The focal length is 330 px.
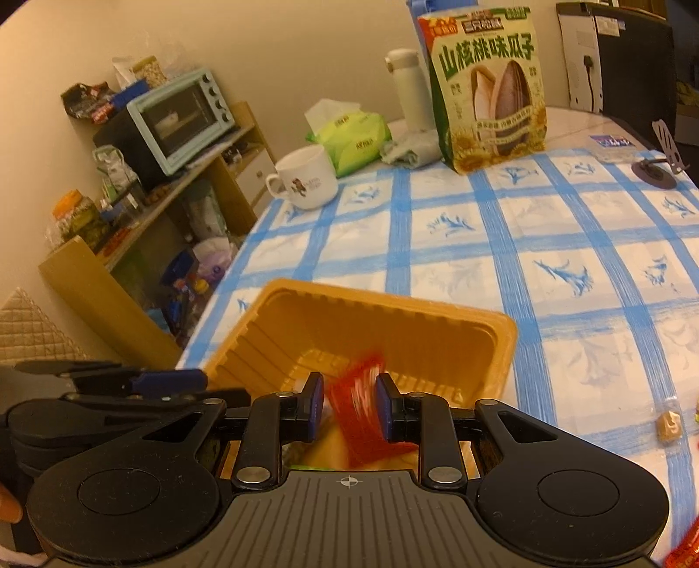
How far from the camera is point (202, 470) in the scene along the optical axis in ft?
0.180

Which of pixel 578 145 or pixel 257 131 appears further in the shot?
pixel 257 131

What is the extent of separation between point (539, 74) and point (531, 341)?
412 mm

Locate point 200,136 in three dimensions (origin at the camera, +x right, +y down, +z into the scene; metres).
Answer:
(-0.537, -0.597, 0.977)

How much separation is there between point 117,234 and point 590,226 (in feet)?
3.210

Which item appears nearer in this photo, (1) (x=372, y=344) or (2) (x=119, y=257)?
(1) (x=372, y=344)

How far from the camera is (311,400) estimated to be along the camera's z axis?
102mm

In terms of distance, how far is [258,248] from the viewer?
47.8 cm

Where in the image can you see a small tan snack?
[669, 426]

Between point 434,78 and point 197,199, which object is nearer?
point 434,78

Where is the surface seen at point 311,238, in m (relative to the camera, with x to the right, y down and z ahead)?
(-0.053, -0.088, 0.447)

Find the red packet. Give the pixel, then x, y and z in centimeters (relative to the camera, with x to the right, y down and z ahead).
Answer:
[363, 415], at (0.5, 4.6, 12.7)

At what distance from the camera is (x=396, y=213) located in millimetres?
421

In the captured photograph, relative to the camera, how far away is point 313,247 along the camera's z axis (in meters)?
0.431

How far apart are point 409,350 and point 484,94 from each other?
37.2cm

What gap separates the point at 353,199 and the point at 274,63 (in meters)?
0.905

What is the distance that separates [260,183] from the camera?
118.9cm

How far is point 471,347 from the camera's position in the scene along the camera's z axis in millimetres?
206

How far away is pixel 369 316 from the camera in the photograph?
24.3cm
